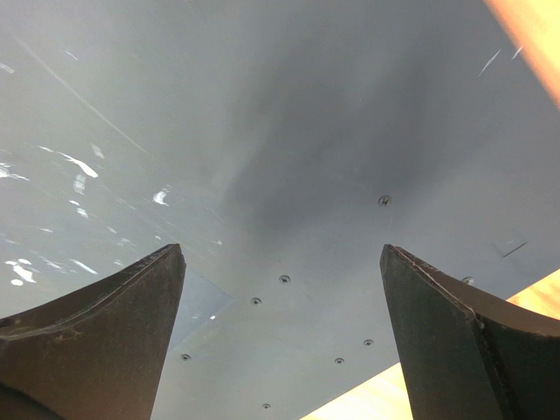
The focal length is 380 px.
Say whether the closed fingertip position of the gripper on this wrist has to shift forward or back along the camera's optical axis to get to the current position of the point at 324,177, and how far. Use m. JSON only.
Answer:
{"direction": "forward", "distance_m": 0.024}

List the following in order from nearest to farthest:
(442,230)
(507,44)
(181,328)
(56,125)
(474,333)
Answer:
(474,333) < (507,44) < (56,125) < (442,230) < (181,328)

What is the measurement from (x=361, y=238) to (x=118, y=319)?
0.127 m

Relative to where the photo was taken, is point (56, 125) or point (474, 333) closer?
point (474, 333)

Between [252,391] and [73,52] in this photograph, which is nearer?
[73,52]

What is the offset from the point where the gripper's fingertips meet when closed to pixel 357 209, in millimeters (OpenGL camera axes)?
(37, 17, -31)

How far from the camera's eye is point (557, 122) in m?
0.156

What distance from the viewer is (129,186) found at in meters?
0.178

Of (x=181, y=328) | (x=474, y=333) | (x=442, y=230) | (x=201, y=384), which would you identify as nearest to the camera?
(x=474, y=333)

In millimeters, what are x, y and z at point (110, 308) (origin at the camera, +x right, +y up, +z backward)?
(-40, -23, -88)

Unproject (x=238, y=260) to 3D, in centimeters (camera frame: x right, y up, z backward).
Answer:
(-2.2, -2.7, -19.9)

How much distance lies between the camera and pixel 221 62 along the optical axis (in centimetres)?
14.9

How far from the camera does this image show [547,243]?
0.612ft

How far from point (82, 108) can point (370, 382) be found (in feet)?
0.956

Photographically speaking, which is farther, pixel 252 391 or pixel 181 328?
pixel 252 391

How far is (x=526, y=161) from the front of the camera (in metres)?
0.165

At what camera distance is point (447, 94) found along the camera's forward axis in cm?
15.2

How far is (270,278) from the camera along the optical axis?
8.06 inches

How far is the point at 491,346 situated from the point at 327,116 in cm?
11.2

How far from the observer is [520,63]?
14.5 cm

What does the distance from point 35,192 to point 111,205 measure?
36 millimetres

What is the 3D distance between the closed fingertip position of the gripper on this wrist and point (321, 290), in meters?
0.068

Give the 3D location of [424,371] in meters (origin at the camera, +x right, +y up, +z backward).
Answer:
(0.040, -0.045, -0.103)

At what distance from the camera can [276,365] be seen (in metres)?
0.241

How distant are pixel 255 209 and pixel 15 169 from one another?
114 mm

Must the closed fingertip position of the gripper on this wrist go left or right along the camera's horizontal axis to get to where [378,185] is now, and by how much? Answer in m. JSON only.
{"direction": "right", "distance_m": 0.045}

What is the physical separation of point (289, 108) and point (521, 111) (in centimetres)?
9.7
